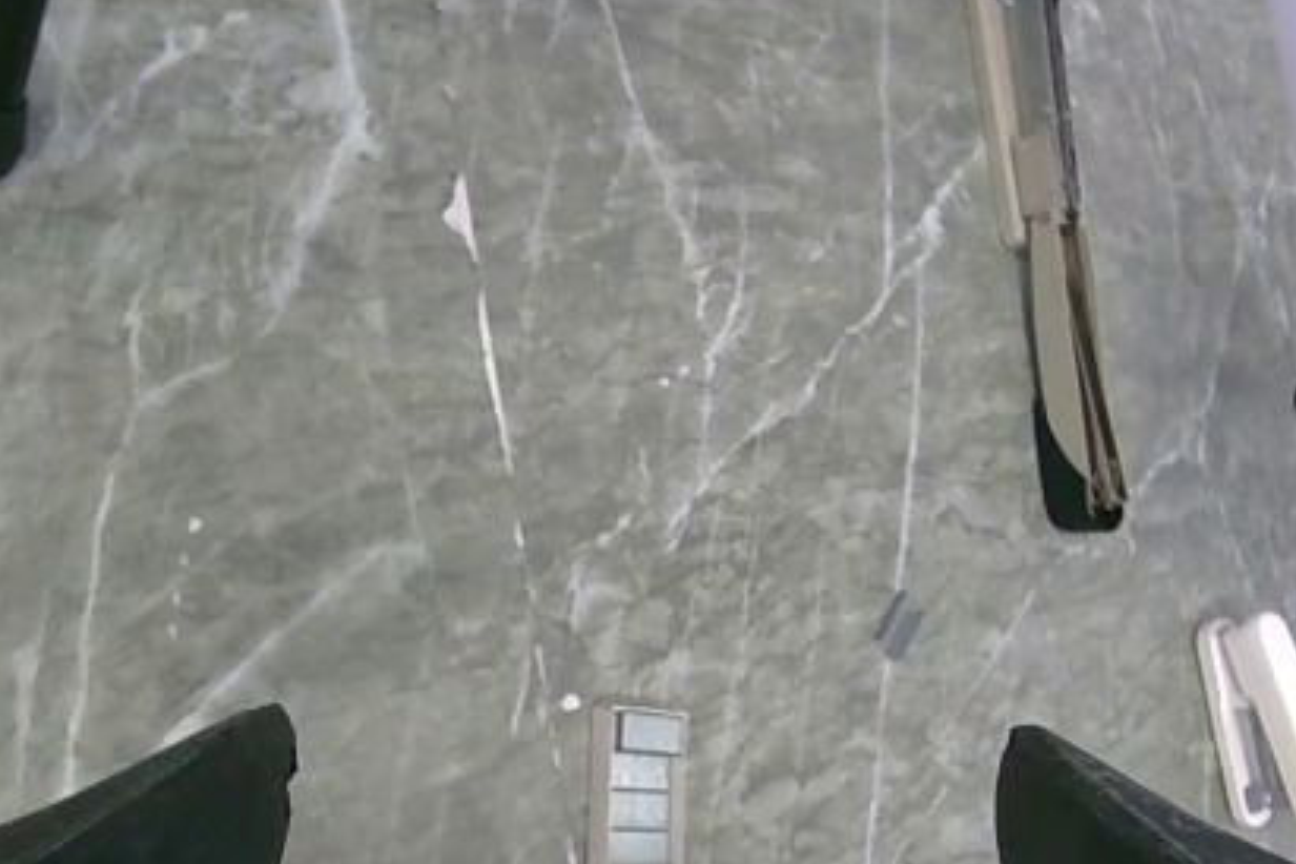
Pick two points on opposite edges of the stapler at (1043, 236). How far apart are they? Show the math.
Real span: about 3.6 cm
Edges: (1002, 242), (1084, 231)
Span in the image = sqrt((1084 - 1002)^2 + (242 - 231)^2) = 83 px
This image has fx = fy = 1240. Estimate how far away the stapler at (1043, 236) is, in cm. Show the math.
Distance from the camera = focal length * real span / span in the image = 1240 * 3.6 / 83 = 53.8 cm
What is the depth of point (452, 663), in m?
0.378
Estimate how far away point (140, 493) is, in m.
0.330
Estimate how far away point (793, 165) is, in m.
0.496
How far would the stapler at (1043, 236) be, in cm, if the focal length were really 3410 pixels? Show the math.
Distance from the camera = focal length * real span / span in the image = 3410 * 3.6 / 83 = 147.9 cm
